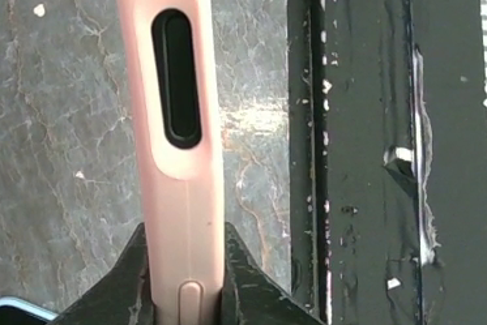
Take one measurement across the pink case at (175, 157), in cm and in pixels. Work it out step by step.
Actual size ≈ 1.2 cm
Endpoints: (137, 162), (221, 152)
Size in the image = √((221 − 137)² + (162 − 152)²) = 85 px
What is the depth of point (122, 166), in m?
0.32
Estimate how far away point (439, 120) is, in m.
0.36
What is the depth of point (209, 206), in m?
0.08
